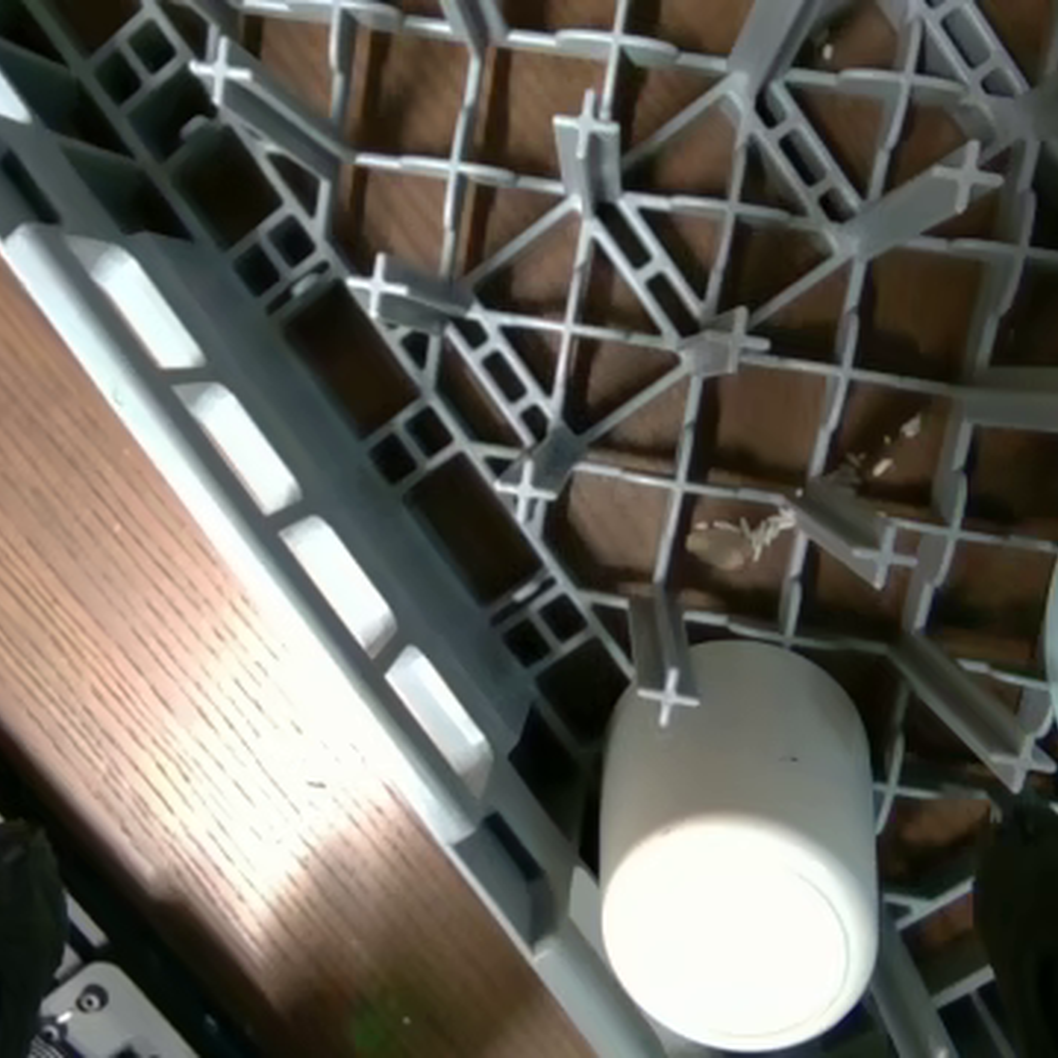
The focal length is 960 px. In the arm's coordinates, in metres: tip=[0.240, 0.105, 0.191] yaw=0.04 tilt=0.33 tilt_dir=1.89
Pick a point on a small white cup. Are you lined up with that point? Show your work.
Small white cup: at (736, 789)
Spot straight below the gripper: (562, 553)
Error right in the image ~ 0.041 m
Error up in the image ~ -0.038 m
Image right, in the arm's axes = (cos(yaw), sin(yaw)) = (cos(0.04), sin(0.04)) = (0.999, 0.040)
Image up, in the arm's axes = (-sin(yaw), cos(yaw)) = (-0.040, 0.999)
Move = error right * image right + error up * image up = 0.041 * (0.999, 0.040) + (-0.038) * (-0.040, 0.999) = (0.042, -0.036) m
New position = tip + move = (0.240, 0.105) + (0.042, -0.036) = (0.282, 0.069) m
Distance to move = sqrt(0.042**2 + (-0.036)**2) = 0.055 m
Lined up (within 0.02 m)? 0.055 >= 0.02, so no
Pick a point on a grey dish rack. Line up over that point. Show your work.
Grey dish rack: at (127, 86)
Spot straight below the gripper: (562, 553)
Error right in the image ~ -0.130 m
Error up in the image ~ 0.134 m
Image right, in the arm's axes = (cos(yaw), sin(yaw)) = (cos(0.04), sin(0.04)) = (0.999, 0.040)
Image up, in the arm's axes = (-sin(yaw), cos(yaw)) = (-0.040, 0.999)
Move = error right * image right + error up * image up = -0.130 * (0.999, 0.040) + 0.134 * (-0.040, 0.999) = (-0.135, 0.129) m
New position = tip + move = (0.240, 0.105) + (-0.135, 0.129) = (0.105, 0.234) m
Distance to move = sqrt((-0.135)**2 + 0.129**2) = 0.187 m
Lined up already (within 0.02 m)? 0.187 >= 0.02, so no
